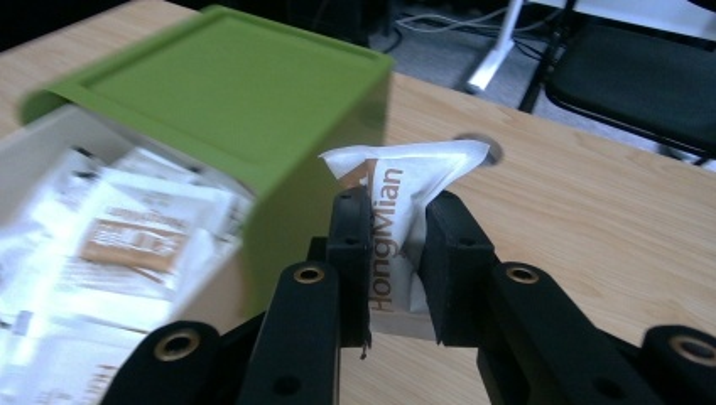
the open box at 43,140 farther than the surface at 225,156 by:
3 cm
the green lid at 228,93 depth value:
19 cm
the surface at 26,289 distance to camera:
16 cm
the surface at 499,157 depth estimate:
35 cm
